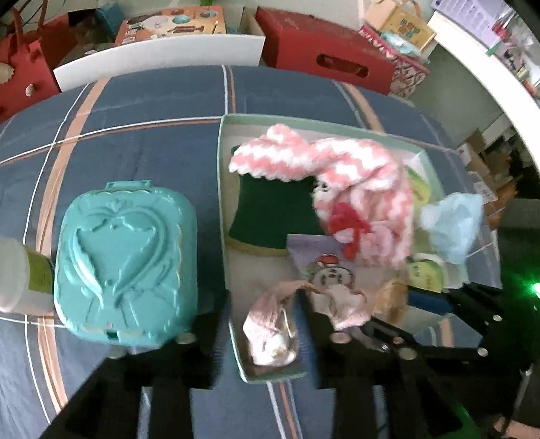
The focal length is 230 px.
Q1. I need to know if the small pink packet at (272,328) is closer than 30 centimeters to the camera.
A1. Yes.

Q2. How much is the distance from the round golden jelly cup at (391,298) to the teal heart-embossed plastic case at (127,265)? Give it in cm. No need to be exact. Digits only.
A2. 19

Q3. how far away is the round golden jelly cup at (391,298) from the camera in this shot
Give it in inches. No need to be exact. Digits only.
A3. 7

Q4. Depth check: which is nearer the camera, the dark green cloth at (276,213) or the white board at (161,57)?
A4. dark green cloth

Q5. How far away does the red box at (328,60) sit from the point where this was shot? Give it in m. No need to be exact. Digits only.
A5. 0.42

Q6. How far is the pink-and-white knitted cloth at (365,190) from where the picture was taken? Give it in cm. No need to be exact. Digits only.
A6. 17

